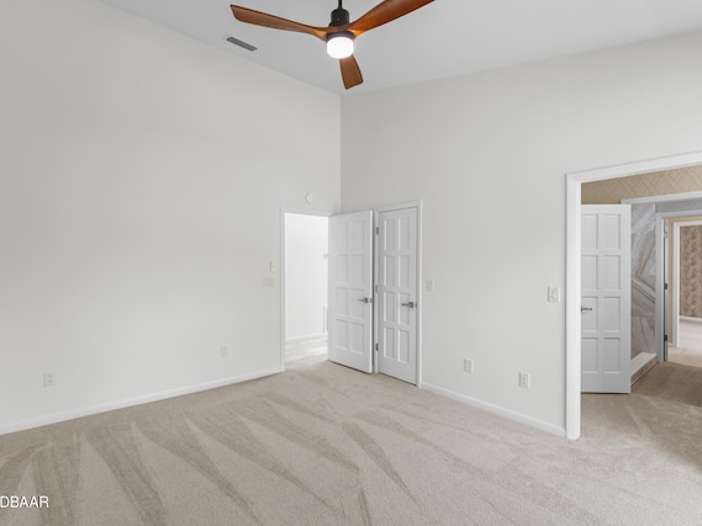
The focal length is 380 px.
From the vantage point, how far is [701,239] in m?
8.33

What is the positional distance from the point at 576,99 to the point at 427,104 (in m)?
1.54

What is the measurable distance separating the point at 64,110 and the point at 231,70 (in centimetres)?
175

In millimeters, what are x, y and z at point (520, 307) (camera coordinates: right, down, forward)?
(1504, 395, 3382)

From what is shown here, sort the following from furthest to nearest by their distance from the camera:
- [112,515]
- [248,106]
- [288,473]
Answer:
[248,106]
[288,473]
[112,515]

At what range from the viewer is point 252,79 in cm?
442

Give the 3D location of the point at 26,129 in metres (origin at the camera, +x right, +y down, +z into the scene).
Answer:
(-2.70, -1.11, 3.08)

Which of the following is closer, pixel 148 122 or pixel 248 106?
pixel 148 122

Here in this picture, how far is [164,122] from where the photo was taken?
380cm

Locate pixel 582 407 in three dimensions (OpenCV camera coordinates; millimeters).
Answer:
(2275, 1417, 3739)

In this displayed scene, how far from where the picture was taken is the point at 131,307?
361 cm

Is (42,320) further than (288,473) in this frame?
Yes

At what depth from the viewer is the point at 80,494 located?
2232 mm

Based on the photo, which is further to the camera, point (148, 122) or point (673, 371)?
point (673, 371)

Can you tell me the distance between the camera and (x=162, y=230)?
379cm

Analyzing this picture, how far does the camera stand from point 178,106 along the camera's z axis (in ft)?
12.7

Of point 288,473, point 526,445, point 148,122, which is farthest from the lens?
point 148,122

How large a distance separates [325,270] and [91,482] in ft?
16.5

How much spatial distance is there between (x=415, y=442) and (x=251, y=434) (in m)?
1.31

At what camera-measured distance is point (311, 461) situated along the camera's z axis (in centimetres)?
264

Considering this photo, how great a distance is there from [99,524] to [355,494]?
55.3 inches

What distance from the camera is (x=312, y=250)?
6.89 m

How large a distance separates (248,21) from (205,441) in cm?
304
